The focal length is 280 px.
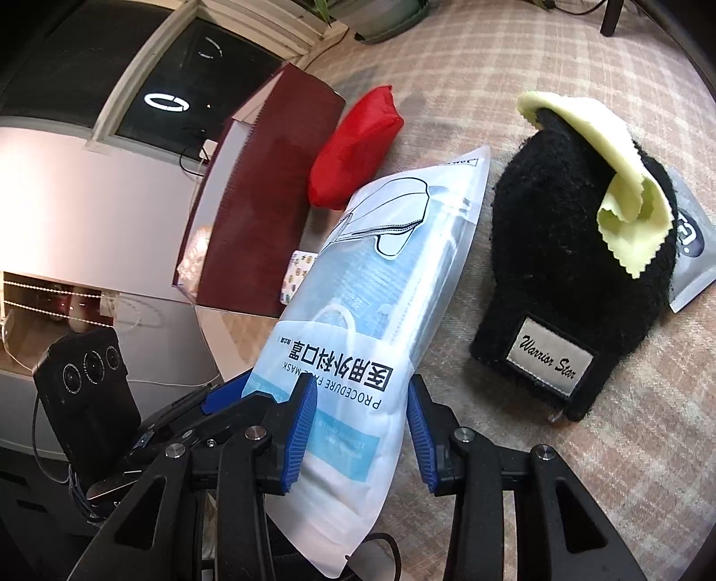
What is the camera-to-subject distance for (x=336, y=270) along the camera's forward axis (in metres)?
0.15

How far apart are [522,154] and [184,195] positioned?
627mm

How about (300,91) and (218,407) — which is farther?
(300,91)

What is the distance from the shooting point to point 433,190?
14.5 centimetres

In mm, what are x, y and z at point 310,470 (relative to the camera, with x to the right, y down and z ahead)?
(-20, 67, 101)

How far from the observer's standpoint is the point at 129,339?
51.9 centimetres

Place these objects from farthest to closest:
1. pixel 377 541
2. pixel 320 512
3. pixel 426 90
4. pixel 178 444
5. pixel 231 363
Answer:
1. pixel 231 363
2. pixel 426 90
3. pixel 377 541
4. pixel 320 512
5. pixel 178 444

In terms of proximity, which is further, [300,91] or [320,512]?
[300,91]

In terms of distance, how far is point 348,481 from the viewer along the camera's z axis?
3.79 inches

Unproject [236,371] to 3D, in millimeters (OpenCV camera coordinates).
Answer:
(-182, 90, 377)

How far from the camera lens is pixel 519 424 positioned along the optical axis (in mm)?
137

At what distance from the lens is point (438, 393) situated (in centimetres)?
17.7

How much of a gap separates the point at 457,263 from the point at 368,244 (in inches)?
1.89

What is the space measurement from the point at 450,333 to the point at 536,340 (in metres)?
0.07

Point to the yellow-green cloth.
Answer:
[618,179]

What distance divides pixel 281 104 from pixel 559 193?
29.6 cm

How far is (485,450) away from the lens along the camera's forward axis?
6.6 cm

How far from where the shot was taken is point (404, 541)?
6.51 inches

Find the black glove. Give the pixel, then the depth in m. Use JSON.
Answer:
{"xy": [568, 268], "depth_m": 0.095}
